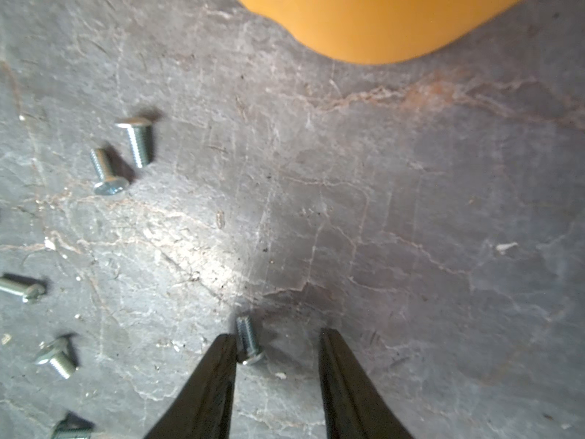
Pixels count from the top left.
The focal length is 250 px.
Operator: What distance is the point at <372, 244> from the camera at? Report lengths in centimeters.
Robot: That's 9.3 cm.
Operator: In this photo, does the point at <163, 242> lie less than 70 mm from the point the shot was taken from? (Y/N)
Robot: N.
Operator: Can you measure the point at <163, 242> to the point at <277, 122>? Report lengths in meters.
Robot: Straight line: 0.063 m.
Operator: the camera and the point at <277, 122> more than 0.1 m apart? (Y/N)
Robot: N.
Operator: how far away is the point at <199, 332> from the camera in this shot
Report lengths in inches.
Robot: Looks like 4.1 in.
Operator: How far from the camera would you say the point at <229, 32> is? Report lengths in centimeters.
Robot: Roughly 8.1 cm from the viewpoint.
